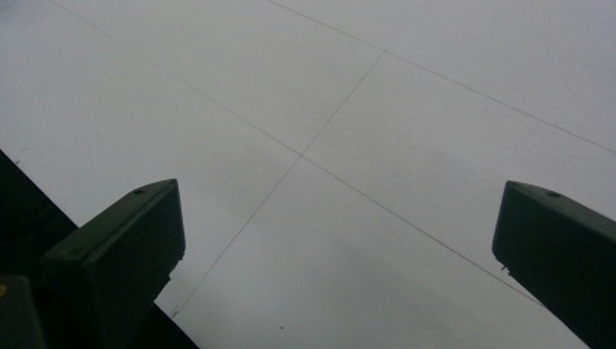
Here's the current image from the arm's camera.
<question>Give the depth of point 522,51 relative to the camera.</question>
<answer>~0.195 meters</answer>
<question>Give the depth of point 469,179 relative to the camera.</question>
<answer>~0.168 meters</answer>
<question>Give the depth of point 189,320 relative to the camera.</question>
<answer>~0.156 meters</answer>
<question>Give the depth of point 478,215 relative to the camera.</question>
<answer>~0.160 meters</answer>
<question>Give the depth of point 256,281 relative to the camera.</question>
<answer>~0.160 meters</answer>
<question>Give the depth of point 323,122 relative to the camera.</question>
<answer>~0.192 meters</answer>
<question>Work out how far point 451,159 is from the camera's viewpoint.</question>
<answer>~0.173 meters</answer>
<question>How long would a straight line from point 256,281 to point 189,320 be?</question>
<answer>~0.038 meters</answer>
